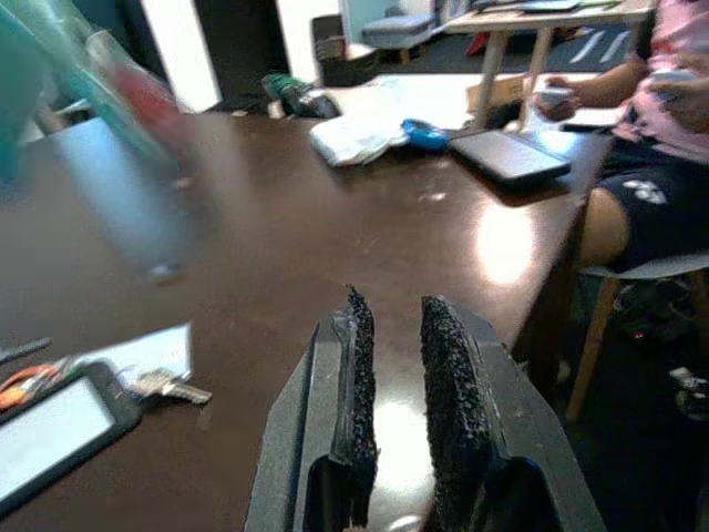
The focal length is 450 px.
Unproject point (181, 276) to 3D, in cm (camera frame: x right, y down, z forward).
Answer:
(-15.3, 1.7, 39.9)

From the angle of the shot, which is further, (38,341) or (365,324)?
(38,341)

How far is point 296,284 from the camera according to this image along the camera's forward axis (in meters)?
0.363

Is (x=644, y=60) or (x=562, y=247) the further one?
(x=644, y=60)

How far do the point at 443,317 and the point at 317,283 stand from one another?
0.267 metres

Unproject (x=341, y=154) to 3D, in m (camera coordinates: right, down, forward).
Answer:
(-0.014, -0.121, 0.531)

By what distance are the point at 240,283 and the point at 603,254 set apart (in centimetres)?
60.0

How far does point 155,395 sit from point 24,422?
0.250 feet

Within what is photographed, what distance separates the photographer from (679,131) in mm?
750

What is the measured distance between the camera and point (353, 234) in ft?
1.372

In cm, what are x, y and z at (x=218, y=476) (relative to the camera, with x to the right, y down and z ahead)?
(-6.8, 11.1, 22.6)

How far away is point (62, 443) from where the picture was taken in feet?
0.829

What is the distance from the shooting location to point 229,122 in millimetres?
800

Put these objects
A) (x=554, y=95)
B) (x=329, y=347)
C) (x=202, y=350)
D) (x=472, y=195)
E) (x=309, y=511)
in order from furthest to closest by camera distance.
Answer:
(x=554, y=95) → (x=472, y=195) → (x=202, y=350) → (x=329, y=347) → (x=309, y=511)

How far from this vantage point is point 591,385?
3.320 ft

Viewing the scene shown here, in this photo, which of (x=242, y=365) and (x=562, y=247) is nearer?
(x=242, y=365)

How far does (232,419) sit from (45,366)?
0.161 m

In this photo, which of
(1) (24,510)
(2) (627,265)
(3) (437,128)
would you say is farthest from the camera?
(2) (627,265)

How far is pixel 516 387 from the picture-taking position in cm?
7.8

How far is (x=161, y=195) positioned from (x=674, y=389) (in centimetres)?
108.9

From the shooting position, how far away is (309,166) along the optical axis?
0.577 metres

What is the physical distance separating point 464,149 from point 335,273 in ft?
0.810

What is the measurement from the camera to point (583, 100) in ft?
2.972
